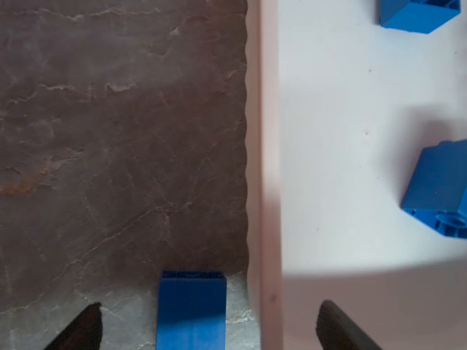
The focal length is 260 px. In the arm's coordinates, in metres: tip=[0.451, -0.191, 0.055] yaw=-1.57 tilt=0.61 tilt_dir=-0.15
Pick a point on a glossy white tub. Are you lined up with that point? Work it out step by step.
Glossy white tub: at (342, 100)
Spot straight below the gripper: (201, 294)
Gap right in the image ≈ 0.082 m
Gap up in the image ≈ 0.094 m
Image right, in the arm's axes = (cos(yaw), sin(yaw)) = (cos(-1.57), sin(-1.57)) = (0.001, -1.000)
Image up, in the arm's axes = (-sin(yaw), cos(yaw)) = (1.000, 0.001)
Move = gap right × image right + gap up × image up = 0.082 × (0.001, -1.000) + 0.094 × (1.000, 0.001) = (0.094, -0.082) m
New position = tip + move = (0.451, -0.191) + (0.094, -0.082) = (0.545, -0.273) m
Length of the move = √(0.094² + (-0.082)²) = 0.125 m
Lined up (within 0.02 m)? 0.125 ≥ 0.02, so no
